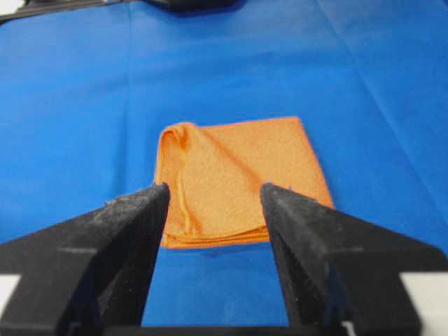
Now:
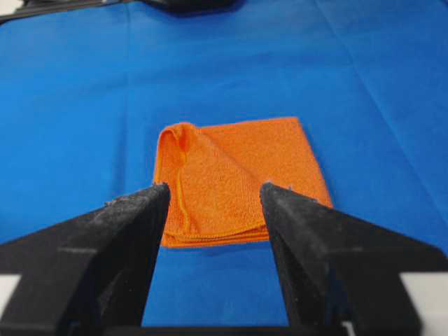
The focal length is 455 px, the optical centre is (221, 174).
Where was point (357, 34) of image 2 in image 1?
[358, 34]
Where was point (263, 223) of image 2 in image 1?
[264, 224]
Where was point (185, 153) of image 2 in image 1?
[186, 153]
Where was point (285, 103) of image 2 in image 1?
[286, 103]
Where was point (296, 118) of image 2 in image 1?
[297, 118]
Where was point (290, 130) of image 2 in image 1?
[291, 130]
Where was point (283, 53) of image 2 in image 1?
[284, 53]
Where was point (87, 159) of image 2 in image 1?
[87, 159]
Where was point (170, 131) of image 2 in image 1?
[171, 131]
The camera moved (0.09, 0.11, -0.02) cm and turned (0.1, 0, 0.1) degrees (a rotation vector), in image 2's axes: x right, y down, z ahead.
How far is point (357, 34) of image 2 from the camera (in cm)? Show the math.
Match in image 1: (358, 34)
Lens distortion: small
With the camera's turn undone = (358, 34) rotated by (-0.1, 0, -0.1) degrees = (358, 35)
Disparity in x = 358 - 357 = 1 px, too small to triangulate
Estimated depth ≈ 64.0 cm
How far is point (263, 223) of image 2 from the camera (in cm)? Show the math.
Match in image 1: (264, 224)
Lens distortion: small
With the camera's turn undone = (264, 224) rotated by (-0.1, 0, -0.1) degrees = (264, 225)
Disparity in y = 225 - 223 = 2 px, too small to triangulate
Estimated depth ≈ 37.8 cm
